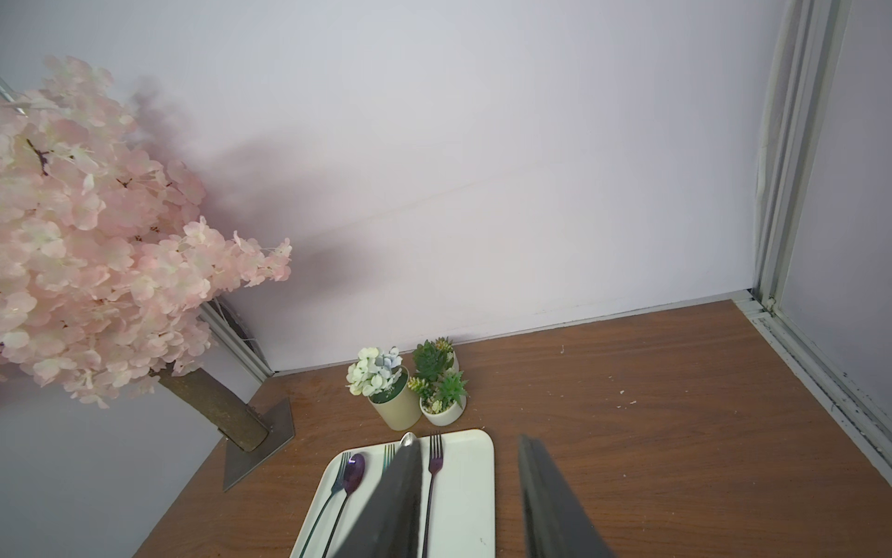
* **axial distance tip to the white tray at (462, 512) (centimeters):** 18.7
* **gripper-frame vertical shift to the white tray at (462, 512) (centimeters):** 36.7 down
